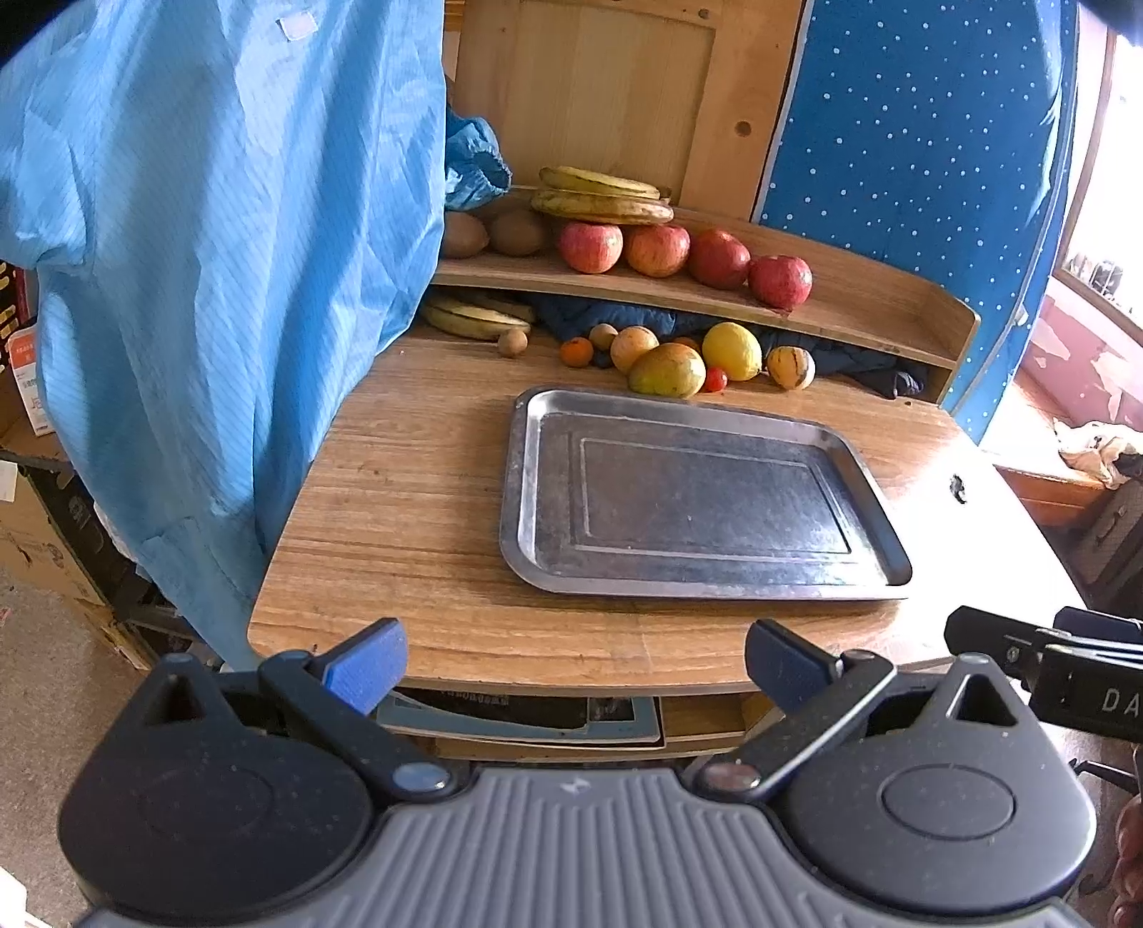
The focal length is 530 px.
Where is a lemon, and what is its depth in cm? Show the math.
Pixel: (732, 349)
Edge pixels: (706, 335), (761, 368)
Size in pixels = sqrt((761 - 706)^2 + (368 - 335)^2) = 64 px
Real size ≈ 6.3 cm
Depth = focal length * real size / size in pixels = 530 * 6.3 / 64 = 52.2 cm
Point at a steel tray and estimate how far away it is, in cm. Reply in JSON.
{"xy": [629, 494], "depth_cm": 37.3}
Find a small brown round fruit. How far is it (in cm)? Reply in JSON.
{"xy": [509, 346], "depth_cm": 48.5}
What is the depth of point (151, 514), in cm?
38.4
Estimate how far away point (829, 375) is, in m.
0.573
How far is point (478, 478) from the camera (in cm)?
36.2
